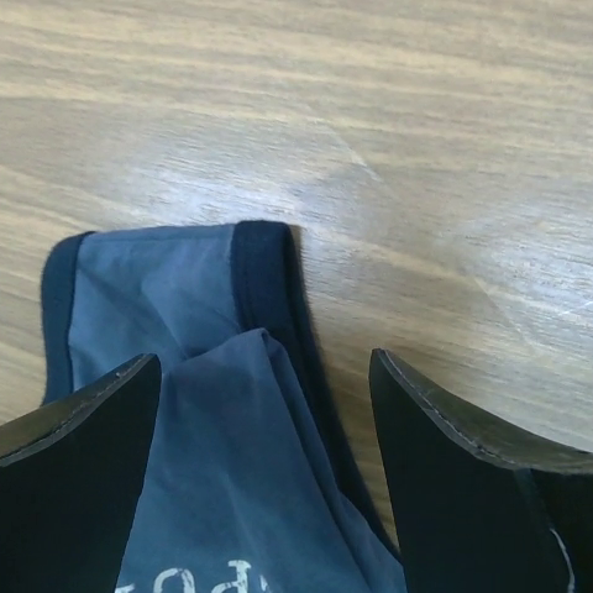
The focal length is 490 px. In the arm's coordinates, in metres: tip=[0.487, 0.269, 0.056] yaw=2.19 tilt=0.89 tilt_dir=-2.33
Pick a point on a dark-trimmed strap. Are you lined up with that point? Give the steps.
Dark-trimmed strap: at (167, 297)
Where the gripper would land if it went straight down: (263, 363)
Gap right in the picture ~ -0.032 m
Gap up in the picture ~ 0.020 m
Picture right, in the arm's axes = (cos(yaw), sin(yaw)) = (cos(2.19), sin(2.19)) = (-0.580, 0.814)
Picture up, in the arm's axes = (-sin(yaw), cos(yaw)) = (-0.814, -0.580)
Move = gap right * picture right + gap up * picture up = -0.032 * (-0.580, 0.814) + 0.020 * (-0.814, -0.580) = (0.002, -0.038) m
Target = tip + move = (0.487, 0.269) + (0.002, -0.038) = (0.489, 0.231) m
Distance to move = sqrt(0.002**2 + (-0.038)**2) = 0.038 m
Lined up (within 0.02 m)? 0.038 >= 0.02, so no
